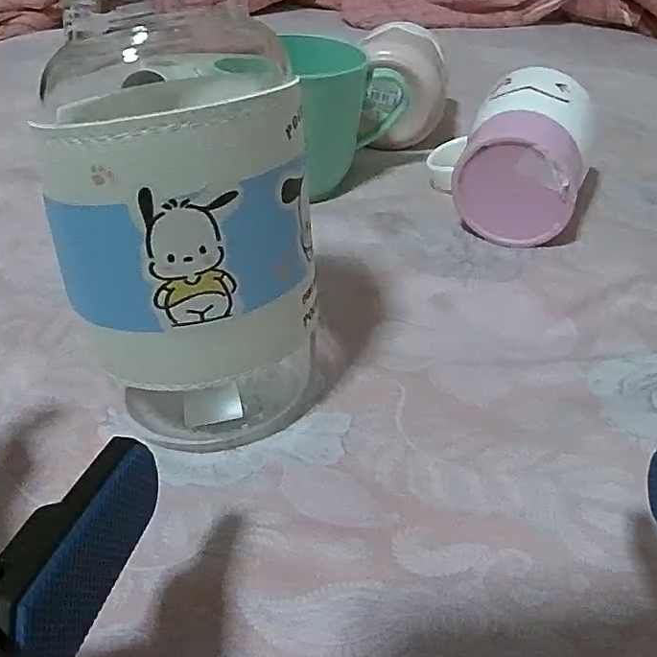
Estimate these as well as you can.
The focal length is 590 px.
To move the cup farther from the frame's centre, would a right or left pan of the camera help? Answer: left
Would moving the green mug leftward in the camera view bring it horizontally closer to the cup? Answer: no
